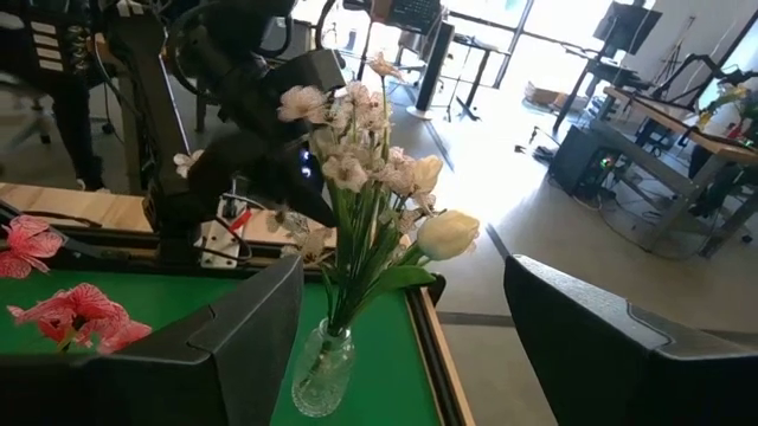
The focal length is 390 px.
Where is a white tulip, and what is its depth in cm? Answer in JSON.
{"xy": [449, 234], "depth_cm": 27.2}
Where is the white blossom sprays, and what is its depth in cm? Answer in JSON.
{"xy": [357, 155], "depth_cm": 30.9}
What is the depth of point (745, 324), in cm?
231.0
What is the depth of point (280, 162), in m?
0.313
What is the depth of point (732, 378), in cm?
4.9
